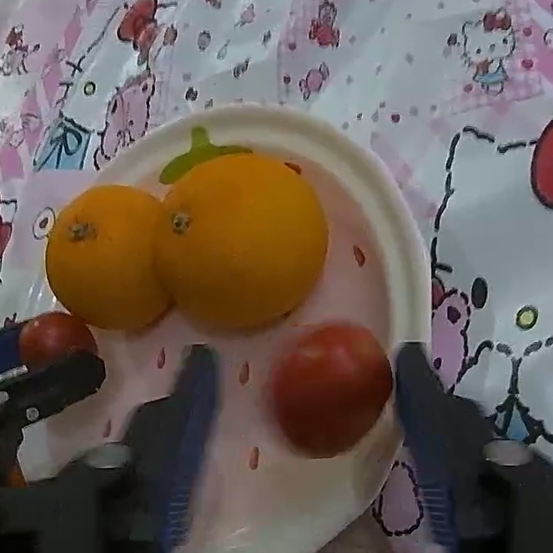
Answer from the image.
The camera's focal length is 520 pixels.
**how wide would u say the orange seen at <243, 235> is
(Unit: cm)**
~6.1 cm.

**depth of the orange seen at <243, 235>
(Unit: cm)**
~16.1 cm.

